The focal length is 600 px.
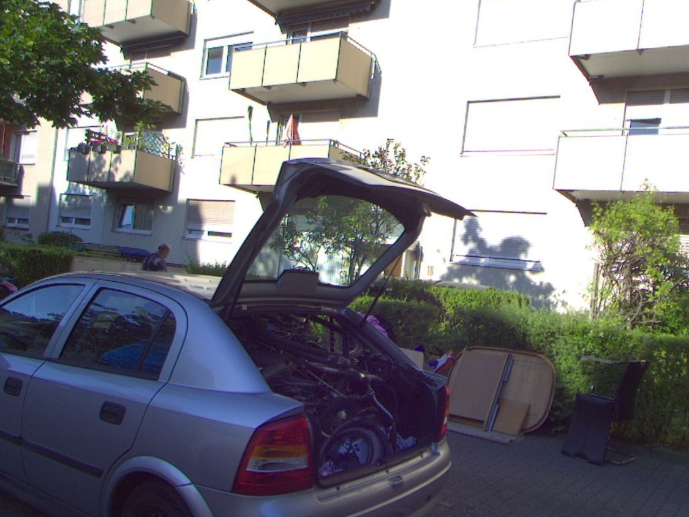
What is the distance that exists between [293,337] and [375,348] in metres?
0.48

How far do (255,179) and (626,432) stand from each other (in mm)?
13659

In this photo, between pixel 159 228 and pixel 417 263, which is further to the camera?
pixel 159 228

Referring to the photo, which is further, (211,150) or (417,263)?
(211,150)

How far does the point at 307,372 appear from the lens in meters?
3.89

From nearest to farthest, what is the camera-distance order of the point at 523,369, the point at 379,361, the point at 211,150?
the point at 379,361 → the point at 523,369 → the point at 211,150

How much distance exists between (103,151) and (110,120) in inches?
627

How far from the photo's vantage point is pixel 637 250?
29.1ft

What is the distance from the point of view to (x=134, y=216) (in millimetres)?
24150

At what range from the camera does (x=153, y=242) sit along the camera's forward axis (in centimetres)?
2304

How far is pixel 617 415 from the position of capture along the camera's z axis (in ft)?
17.5

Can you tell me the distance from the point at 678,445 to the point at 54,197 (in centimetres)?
2698

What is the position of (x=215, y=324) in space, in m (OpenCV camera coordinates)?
(-0.57, 0.29, 2.79)

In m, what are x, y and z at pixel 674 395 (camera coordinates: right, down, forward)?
(3.24, 1.29, 5.55)

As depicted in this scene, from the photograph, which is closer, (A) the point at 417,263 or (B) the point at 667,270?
(B) the point at 667,270

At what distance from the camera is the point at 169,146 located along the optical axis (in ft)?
73.7

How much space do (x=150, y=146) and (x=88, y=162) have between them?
9.39ft

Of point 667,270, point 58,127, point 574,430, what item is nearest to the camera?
point 574,430

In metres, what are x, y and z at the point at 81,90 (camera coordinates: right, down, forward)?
(-2.46, -1.51, 6.18)

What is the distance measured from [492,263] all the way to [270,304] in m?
12.3

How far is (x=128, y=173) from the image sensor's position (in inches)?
848

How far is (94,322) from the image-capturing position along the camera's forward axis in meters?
3.39

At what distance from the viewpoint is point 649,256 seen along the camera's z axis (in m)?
8.95
